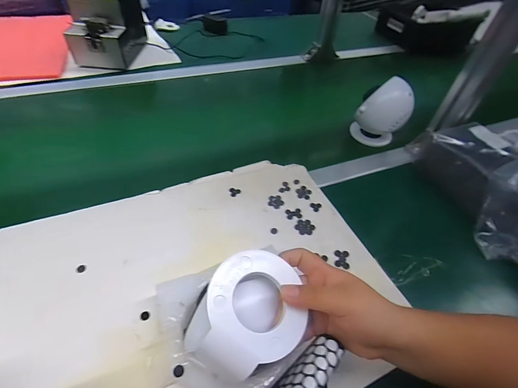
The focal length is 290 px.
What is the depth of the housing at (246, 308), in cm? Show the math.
Edges: (282, 258), (221, 378)
Actual size ≈ 11.3 cm
Size in pixels = √((282 - 221)² + (378 - 258)²) = 135 px
Distance from the camera = focal length · actual size / size in pixels = 290 · 11.3 / 135 = 24.3 cm
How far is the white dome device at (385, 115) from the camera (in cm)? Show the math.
Edges: (404, 79), (361, 143)
Actual size ≈ 15.1 cm
Size in pixels = √((404 - 361)² + (143 - 79)²) = 77 px
Distance from the camera = focal length · actual size / size in pixels = 290 · 15.1 / 77 = 56.9 cm
